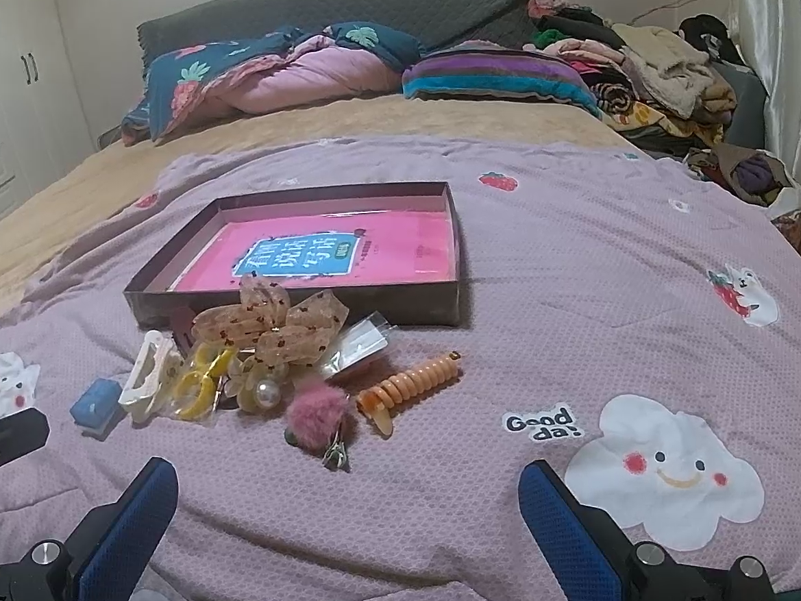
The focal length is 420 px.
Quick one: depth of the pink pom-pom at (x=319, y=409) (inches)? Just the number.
9.5
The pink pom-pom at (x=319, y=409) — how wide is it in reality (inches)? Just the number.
1.2
